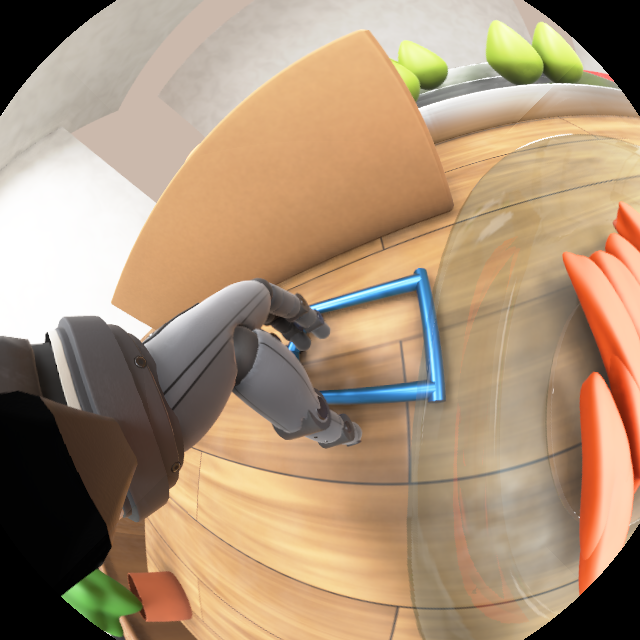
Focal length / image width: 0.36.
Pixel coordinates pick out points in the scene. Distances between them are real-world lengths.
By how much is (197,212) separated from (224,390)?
0.256 meters

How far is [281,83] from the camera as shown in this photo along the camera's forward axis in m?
0.116

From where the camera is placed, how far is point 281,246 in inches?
11.16

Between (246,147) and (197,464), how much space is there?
41.9 centimetres

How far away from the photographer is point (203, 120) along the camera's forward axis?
346.0 centimetres

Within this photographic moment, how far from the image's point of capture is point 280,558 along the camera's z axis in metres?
0.135

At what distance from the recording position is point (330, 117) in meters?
0.146

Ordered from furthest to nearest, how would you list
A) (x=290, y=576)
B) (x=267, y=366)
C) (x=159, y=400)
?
(x=290, y=576) → (x=267, y=366) → (x=159, y=400)

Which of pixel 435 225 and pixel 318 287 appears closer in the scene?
pixel 435 225

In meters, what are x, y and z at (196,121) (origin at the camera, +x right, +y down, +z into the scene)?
(-2.979, -4.788, 3.440)

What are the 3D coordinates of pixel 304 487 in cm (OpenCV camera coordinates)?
(-1.4, 15.4, 17.0)

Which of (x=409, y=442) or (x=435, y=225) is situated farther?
(x=435, y=225)

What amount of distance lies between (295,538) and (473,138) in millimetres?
621

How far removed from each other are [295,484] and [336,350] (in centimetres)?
14.0

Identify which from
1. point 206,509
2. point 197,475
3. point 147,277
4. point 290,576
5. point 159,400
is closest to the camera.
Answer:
point 159,400

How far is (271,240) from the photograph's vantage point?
0.275 m

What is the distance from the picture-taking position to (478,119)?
233mm

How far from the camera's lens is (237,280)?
0.342 metres

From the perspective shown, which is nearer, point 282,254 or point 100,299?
point 282,254

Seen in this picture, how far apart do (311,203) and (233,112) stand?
0.429ft

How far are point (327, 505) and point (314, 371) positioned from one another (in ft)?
0.437

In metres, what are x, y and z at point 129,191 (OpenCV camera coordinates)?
(-2.678, -1.806, 2.049)

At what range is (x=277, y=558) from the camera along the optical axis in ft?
0.447
